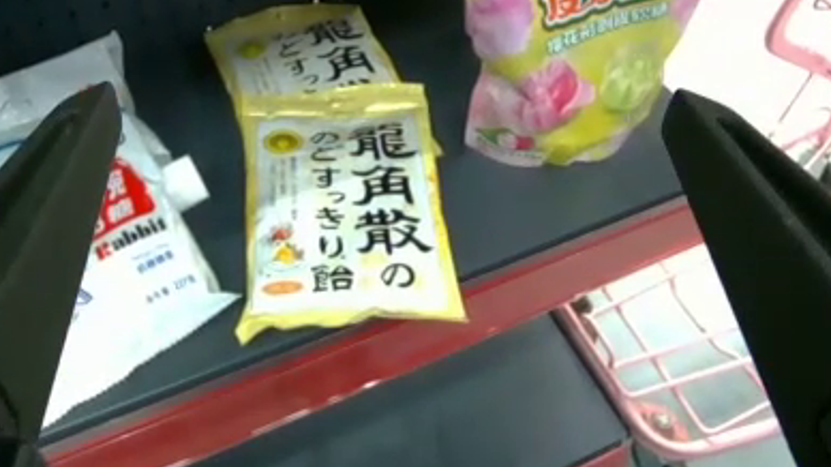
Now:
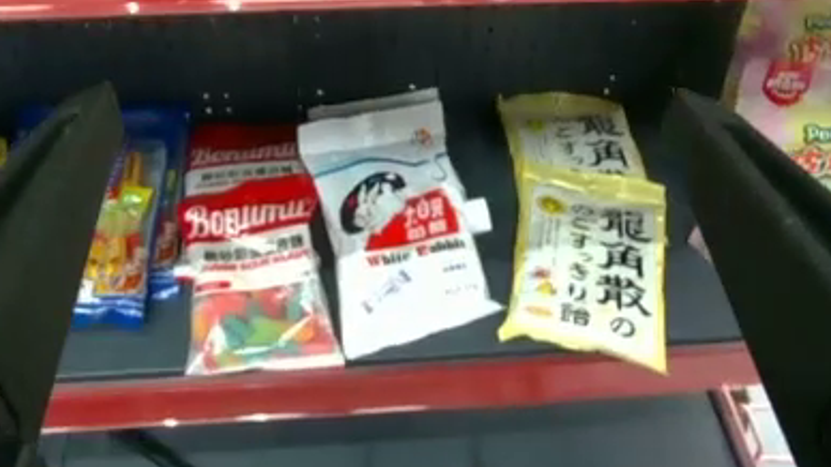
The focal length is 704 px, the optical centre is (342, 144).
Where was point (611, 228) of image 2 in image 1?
[363, 150]
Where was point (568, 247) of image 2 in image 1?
[311, 190]
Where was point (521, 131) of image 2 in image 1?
[235, 61]
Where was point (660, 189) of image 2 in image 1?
[418, 88]
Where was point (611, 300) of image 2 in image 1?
[377, 245]
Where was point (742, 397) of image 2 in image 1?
[582, 306]
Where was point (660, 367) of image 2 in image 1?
[457, 313]
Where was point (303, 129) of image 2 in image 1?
out of view
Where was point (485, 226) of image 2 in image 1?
[195, 193]
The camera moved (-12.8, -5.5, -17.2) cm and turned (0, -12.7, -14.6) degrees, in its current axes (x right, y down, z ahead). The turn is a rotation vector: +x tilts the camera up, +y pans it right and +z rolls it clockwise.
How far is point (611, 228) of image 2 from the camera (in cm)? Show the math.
In image 1: (363, 150)
Lens distortion: small
Without the rotation = (363, 150) rotated by (0, 12.7, 14.6) degrees = (519, 176)
Shift in x = 519 - 611 = -92 px
Pixels from centre = 519 - 342 = 177 px
Depth = (focal length * move right - pixels from centre * move ahead) / shift = (704 * (-12.8) - 177 * (-17.2)) / (-92) = (-9011.2 - (-3044.4)) / (-92) = -5966.8 / (-92) = 64.9 cm
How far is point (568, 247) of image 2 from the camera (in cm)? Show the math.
In image 1: (311, 190)
Lens distortion: small
Without the rotation = (311, 190) rotated by (0, 12.7, 14.6) degrees = (456, 201)
Shift in x = 456 - 568 = -112 px
Pixels from centre = 456 - 342 = 114 px
Depth = (focal length * move right - pixels from centre * move ahead) / shift = (704 * (-12.8) - 114 * (-17.2)) / (-112) = (-9011.2 - (-1960.8)) / (-112) = -7050.4 / (-112) = 62.9 cm
